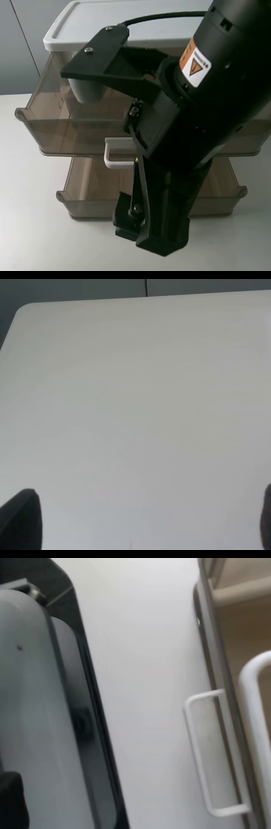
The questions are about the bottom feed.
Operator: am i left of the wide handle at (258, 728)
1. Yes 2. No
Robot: 1
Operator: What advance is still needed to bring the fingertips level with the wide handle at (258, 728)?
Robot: 8 millimeters
